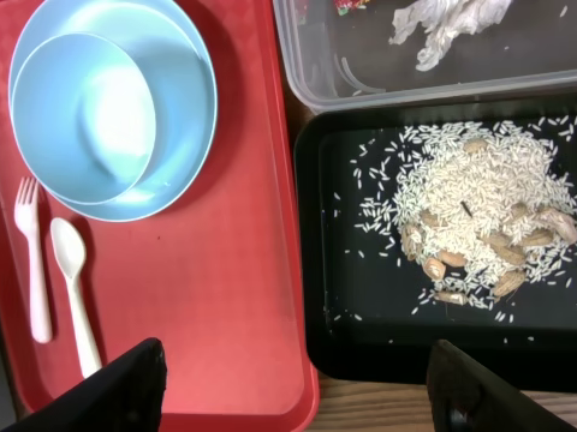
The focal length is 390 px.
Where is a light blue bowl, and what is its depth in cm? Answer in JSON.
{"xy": [81, 102], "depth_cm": 32.1}
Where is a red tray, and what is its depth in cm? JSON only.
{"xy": [194, 283], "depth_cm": 33.1}
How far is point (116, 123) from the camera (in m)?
0.319
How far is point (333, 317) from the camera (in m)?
0.310
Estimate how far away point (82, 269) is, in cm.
35.3
